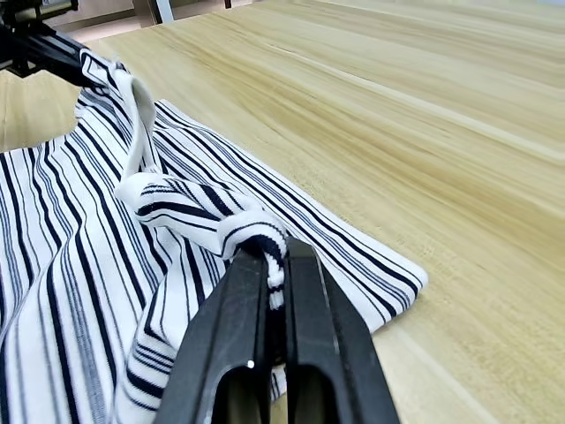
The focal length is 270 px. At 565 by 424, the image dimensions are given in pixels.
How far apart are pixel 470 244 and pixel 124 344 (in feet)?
0.63

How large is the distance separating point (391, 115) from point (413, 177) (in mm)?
102

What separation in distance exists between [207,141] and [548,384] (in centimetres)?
27.3

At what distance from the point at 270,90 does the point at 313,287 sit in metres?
0.32

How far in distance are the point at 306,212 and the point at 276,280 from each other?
112 millimetres

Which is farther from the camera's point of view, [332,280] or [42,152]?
[42,152]

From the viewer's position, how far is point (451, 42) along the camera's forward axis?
0.39 metres

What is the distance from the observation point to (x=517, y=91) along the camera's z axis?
28.2 cm

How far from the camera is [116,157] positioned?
22.4 centimetres

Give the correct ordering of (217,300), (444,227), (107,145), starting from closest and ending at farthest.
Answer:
1. (217,300)
2. (444,227)
3. (107,145)

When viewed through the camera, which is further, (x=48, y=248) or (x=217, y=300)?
(x=48, y=248)

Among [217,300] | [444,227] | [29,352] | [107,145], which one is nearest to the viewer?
[217,300]

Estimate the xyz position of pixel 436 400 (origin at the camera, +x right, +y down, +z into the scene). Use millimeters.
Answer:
(61, 69, 106)

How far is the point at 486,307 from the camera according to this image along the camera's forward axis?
131mm

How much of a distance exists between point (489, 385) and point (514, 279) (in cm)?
6.2

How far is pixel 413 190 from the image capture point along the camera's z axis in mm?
193

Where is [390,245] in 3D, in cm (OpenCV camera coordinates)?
(6.5, 1.1, 15.9)

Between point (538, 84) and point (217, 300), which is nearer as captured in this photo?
point (217, 300)

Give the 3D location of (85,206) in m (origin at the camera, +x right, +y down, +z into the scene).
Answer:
(-0.142, -0.015, 0.194)

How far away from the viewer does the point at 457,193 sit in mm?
188

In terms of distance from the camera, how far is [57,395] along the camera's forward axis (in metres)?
0.11

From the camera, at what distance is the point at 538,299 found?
13.2 cm

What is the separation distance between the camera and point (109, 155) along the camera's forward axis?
226 mm
